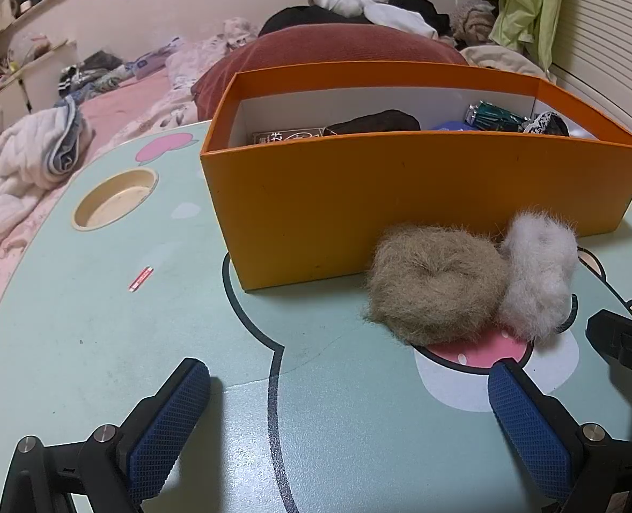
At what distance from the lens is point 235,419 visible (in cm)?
10.5

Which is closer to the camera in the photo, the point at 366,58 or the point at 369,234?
the point at 369,234

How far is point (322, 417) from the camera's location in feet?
0.341

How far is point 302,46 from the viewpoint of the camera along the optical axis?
0.311 m

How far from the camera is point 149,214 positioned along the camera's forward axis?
0.200m

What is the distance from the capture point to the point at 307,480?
88mm

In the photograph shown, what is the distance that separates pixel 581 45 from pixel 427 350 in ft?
3.645

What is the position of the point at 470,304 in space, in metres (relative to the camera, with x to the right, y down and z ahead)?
(0.052, 0.016, 0.102)

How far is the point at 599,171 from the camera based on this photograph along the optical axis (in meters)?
0.117

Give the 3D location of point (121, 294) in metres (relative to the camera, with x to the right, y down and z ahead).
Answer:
(-0.103, 0.019, 0.151)

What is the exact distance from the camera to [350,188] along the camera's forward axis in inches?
4.45

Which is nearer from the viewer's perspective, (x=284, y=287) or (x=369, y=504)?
(x=369, y=504)

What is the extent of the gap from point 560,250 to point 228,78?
353mm

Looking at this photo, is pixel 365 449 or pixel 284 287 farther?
pixel 284 287

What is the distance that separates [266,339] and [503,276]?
0.094 meters

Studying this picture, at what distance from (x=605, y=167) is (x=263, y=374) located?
0.620ft

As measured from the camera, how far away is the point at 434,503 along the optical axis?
0.077 metres
